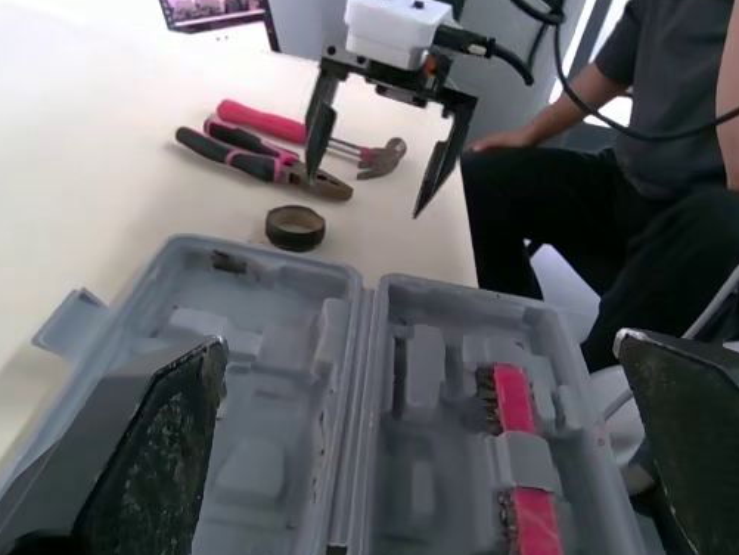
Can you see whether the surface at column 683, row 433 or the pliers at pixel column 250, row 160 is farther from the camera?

The pliers at pixel column 250, row 160 is further away.

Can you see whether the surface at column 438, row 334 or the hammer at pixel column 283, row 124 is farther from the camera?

The hammer at pixel column 283, row 124 is further away.

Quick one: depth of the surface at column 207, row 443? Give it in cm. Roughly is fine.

9 cm, roughly.

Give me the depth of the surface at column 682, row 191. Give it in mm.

Depth: 872 mm.

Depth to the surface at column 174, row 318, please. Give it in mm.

282 mm from the camera.

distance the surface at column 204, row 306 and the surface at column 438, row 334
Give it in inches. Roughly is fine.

Roughly 5 in in a straight line.

